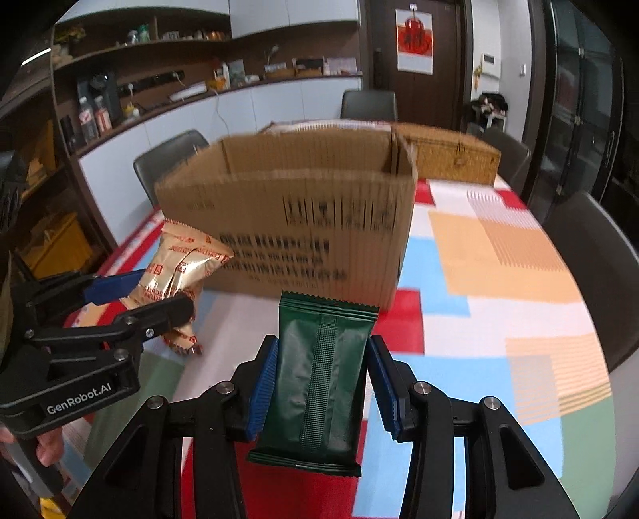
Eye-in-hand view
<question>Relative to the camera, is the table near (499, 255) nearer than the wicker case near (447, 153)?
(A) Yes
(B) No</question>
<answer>A</answer>
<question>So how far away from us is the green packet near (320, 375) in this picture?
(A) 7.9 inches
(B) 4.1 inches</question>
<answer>B</answer>
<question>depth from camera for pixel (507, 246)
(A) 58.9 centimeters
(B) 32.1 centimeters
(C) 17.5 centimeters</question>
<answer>B</answer>
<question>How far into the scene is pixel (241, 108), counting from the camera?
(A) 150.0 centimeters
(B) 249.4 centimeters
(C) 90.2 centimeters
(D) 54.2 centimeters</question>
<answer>A</answer>
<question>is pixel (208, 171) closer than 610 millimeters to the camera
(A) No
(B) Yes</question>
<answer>B</answer>
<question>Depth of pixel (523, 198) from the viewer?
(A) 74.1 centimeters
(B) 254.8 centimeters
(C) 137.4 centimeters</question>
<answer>C</answer>
